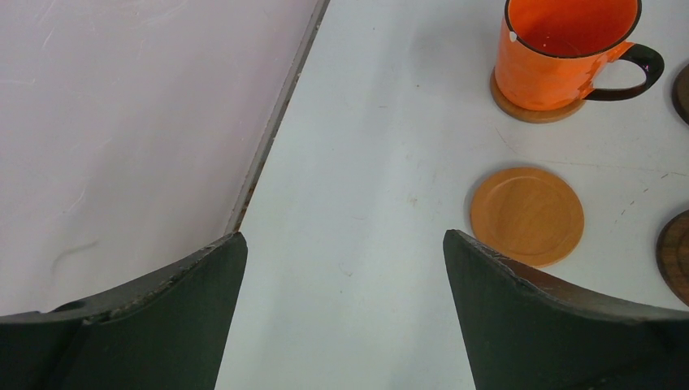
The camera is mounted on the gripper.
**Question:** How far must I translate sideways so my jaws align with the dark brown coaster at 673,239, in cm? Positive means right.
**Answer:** 25.5

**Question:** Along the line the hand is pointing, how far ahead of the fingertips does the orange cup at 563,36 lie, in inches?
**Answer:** 9.0

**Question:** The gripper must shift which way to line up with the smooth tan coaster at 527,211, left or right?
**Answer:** right

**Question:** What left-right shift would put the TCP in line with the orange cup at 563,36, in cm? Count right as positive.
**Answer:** 19.7

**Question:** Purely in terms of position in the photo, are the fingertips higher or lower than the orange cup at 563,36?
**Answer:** lower

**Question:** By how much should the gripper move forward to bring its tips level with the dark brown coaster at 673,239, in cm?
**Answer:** 6.5

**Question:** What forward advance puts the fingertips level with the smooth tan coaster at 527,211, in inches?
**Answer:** 4.0

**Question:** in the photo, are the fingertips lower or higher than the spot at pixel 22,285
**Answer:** higher

